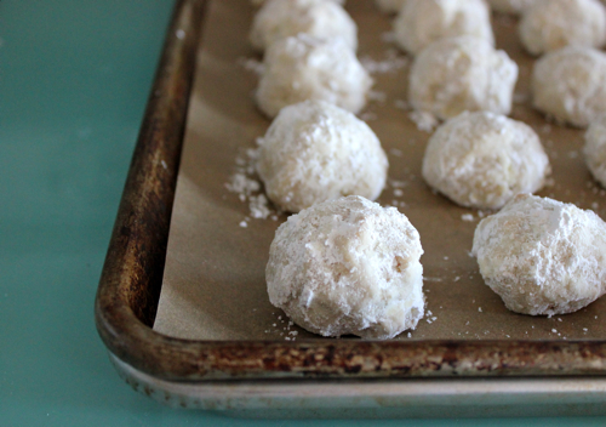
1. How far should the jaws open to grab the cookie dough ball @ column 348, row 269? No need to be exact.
4cm
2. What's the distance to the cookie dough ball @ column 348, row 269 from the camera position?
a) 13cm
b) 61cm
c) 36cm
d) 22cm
d) 22cm
